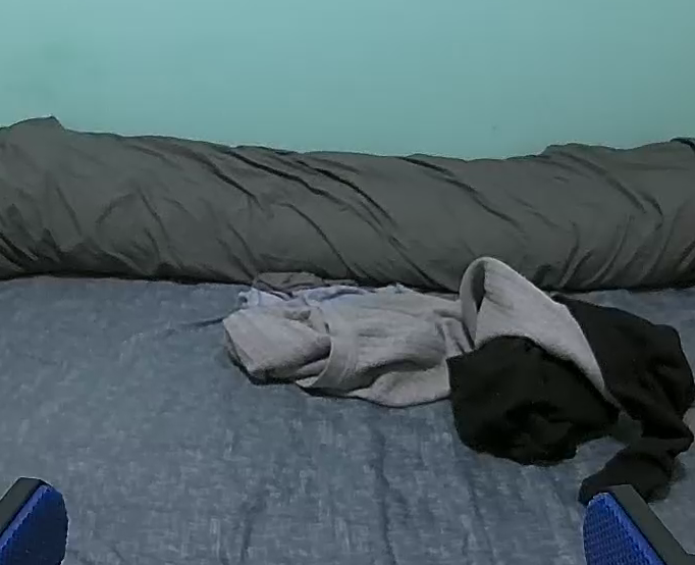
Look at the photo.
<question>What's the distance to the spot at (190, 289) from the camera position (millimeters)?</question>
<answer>1087</answer>
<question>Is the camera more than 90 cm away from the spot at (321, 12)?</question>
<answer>Yes</answer>
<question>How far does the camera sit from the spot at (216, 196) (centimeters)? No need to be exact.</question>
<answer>113</answer>
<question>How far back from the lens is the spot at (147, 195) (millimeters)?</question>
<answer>1093</answer>
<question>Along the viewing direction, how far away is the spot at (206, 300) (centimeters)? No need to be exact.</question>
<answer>105</answer>
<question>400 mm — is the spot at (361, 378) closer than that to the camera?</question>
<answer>No</answer>
